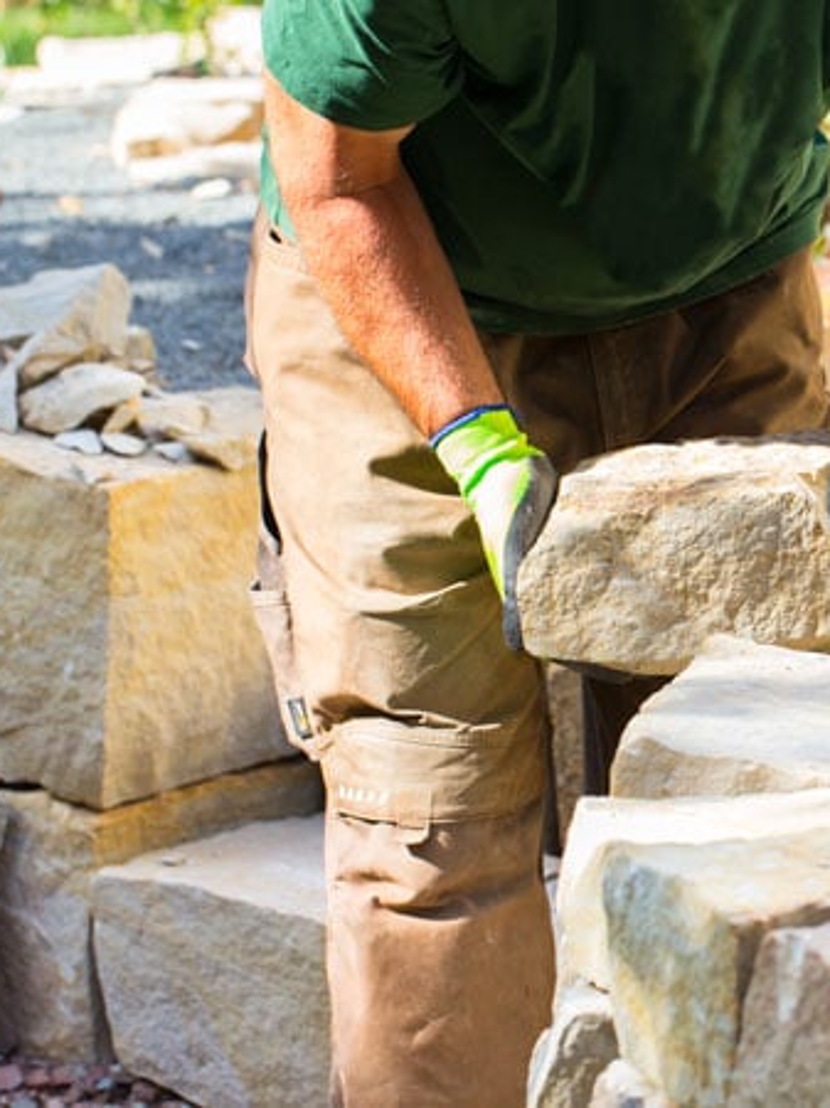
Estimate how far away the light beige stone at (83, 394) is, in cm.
404.3
